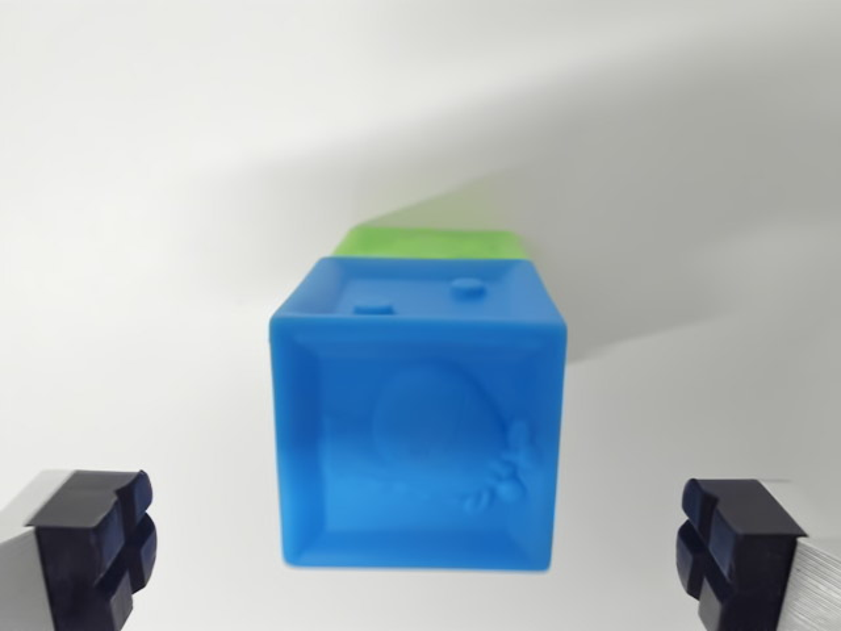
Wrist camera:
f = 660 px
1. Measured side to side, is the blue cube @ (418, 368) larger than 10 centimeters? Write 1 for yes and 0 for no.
0
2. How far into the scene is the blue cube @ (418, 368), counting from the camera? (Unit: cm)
12.2 centimeters
